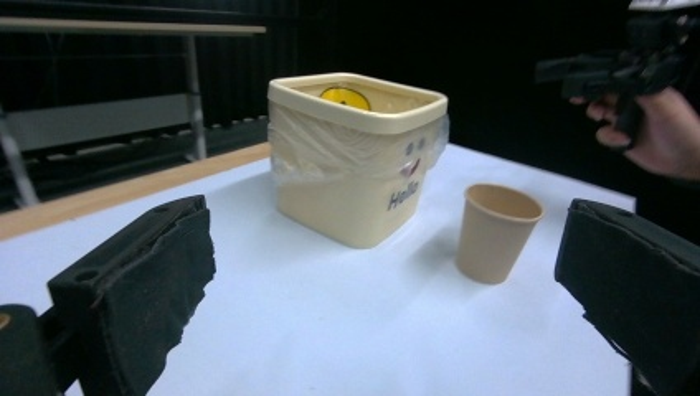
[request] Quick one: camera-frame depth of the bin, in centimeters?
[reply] Around 34.0 centimeters.
